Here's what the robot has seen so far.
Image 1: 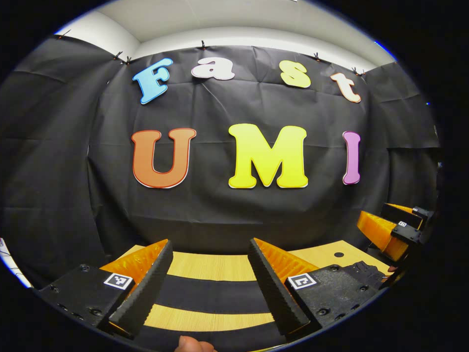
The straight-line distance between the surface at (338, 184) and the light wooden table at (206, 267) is 69 cm.
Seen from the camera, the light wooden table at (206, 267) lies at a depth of 49 cm.
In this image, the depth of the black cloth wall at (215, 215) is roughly 58 cm.
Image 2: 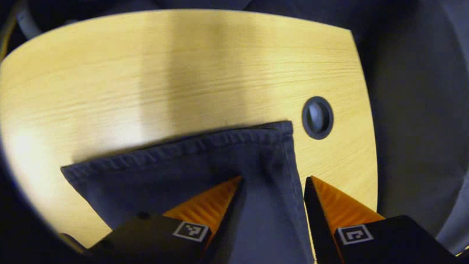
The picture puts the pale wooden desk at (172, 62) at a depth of 14 cm.
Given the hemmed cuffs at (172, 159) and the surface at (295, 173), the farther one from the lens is the surface at (295, 173).
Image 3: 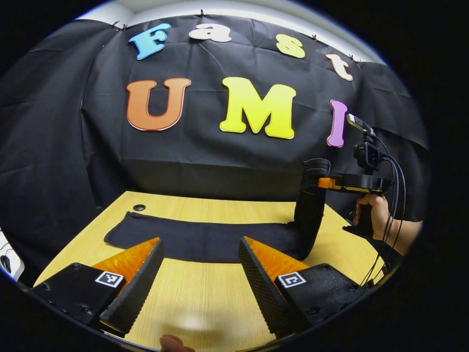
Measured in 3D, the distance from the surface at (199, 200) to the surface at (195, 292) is 49 cm.
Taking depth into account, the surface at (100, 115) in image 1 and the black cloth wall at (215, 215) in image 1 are 82 cm apart.
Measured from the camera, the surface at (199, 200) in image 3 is 69 cm away.
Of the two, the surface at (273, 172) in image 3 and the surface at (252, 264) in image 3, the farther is the surface at (273, 172) in image 3.
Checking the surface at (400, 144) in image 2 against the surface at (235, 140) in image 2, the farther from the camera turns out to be the surface at (400, 144) in image 2.
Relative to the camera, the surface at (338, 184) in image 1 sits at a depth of 63 cm.
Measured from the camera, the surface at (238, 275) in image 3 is 32 cm away.
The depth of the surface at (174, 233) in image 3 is 43 cm.
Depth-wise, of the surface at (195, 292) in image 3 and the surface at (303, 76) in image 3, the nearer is the surface at (195, 292) in image 3.
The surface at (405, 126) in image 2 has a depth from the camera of 21 cm.
